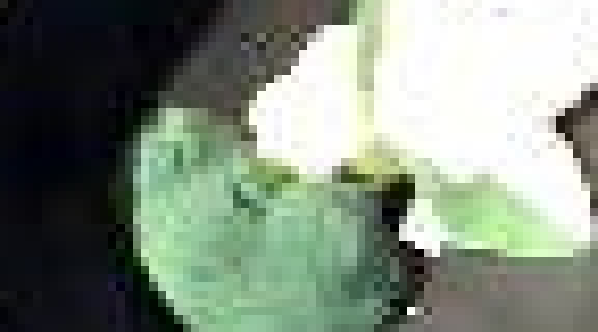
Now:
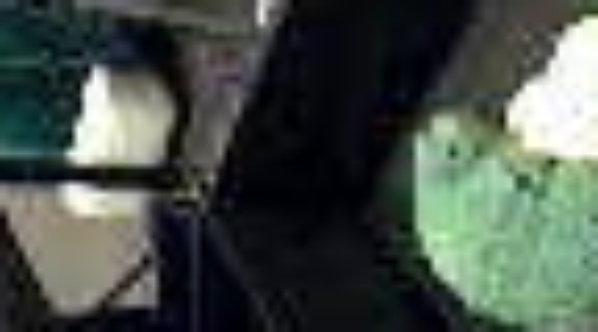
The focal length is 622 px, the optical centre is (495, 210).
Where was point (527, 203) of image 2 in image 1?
[246, 222]
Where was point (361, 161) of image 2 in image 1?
[92, 145]
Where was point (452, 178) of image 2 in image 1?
[171, 185]
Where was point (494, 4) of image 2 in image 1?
out of view
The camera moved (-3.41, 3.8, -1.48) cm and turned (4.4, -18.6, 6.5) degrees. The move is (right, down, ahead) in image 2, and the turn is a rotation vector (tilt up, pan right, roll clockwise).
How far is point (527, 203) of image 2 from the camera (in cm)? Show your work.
In image 1: (246, 222)
Lens distortion: too large to triangulate
Depth ~ 29.2 cm
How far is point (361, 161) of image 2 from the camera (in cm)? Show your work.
In image 1: (92, 145)
Lens distortion: too large to triangulate
Depth ~ 45.1 cm
